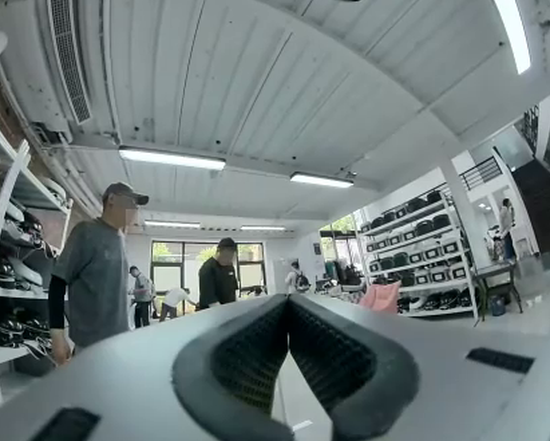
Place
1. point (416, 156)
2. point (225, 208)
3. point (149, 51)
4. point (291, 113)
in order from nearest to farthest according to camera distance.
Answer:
point (149, 51) → point (291, 113) → point (416, 156) → point (225, 208)

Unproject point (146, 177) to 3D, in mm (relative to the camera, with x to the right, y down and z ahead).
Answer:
(-2038, -635, 2867)

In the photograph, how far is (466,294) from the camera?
2275 millimetres

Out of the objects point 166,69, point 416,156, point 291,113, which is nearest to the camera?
point 166,69

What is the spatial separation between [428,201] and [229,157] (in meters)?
3.244

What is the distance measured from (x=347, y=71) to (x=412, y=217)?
9.049 ft

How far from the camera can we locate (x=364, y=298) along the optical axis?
2.841 meters

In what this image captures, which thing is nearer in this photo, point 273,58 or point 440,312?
point 273,58

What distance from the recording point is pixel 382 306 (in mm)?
2399

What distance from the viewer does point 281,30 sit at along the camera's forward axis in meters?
1.178

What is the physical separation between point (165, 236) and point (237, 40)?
4677mm

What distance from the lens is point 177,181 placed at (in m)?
3.111

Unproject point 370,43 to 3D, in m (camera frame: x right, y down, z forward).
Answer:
(0.821, -1.529, 1.259)

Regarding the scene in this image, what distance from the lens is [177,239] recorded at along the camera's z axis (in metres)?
4.866

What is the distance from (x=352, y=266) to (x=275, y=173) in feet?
13.640

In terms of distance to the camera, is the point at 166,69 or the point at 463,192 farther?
the point at 463,192

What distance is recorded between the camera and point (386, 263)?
11.612 feet

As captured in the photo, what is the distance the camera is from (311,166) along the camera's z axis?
10.417 ft

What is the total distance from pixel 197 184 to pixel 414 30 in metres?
3.493

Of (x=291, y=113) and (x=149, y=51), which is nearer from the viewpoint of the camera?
(x=149, y=51)

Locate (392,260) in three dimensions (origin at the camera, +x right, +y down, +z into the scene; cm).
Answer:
(217.8, 79.2, 342.3)

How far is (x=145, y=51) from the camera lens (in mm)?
1161

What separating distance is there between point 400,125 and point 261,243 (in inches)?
172.74
